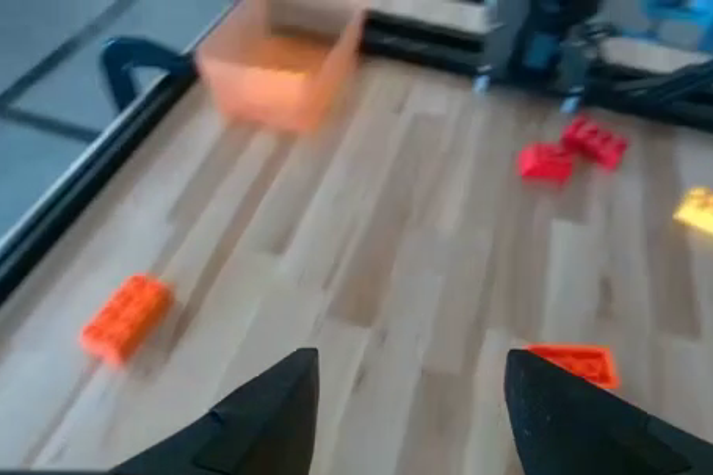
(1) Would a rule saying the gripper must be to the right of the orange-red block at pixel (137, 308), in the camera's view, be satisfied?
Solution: Yes.
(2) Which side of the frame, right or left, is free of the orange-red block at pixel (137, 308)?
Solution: Right.
